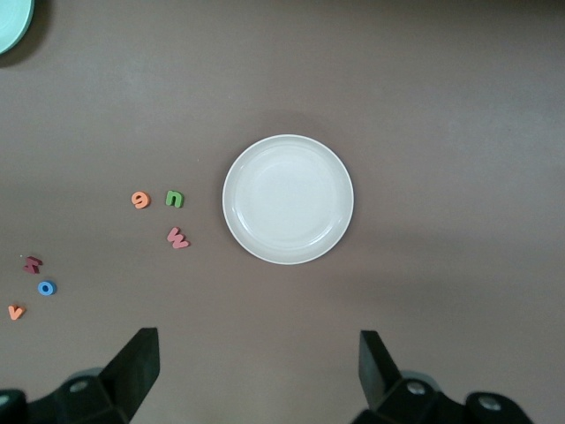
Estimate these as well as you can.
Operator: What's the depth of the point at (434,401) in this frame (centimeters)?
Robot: 9.9 cm
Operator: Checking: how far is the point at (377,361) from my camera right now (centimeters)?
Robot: 12.0 cm
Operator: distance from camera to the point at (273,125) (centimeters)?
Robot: 52.0 cm
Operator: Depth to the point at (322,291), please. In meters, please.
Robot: 0.567 m
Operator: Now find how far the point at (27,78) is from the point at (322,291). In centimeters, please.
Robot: 56.5 cm
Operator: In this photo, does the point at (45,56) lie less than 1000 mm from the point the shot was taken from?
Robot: yes
